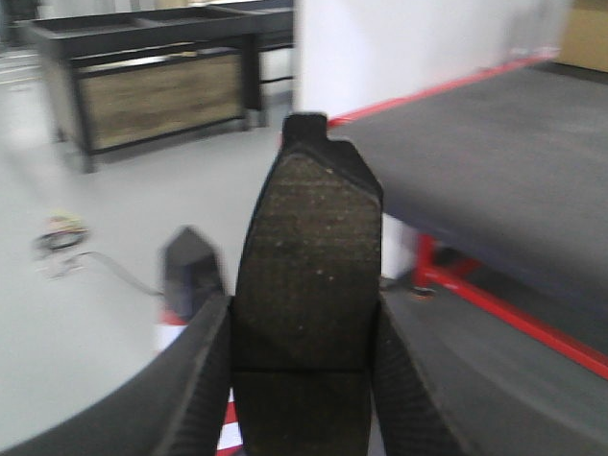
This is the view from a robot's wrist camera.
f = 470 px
What distance separates the conveyor belt located at x=495, y=159 from the camera? approx. 3.0 ft
Is the distance from the camera to the spot at x=235, y=26 smaller than the distance from the camera to the spot at x=25, y=255? Yes or no? no
From where the camera sits, does the spot at x=126, y=100 lie nearer than the spot at x=373, y=270? Yes or no? no
In this picture, how far from the camera is the spot at x=419, y=123? approx. 3.6 ft
Please tell me whether the spot at x=224, y=119 or the spot at x=54, y=364 is farther from the camera. the spot at x=224, y=119
The conveyor belt located at x=495, y=159 is how far from the spot at x=419, y=123? approx. 0.7 ft
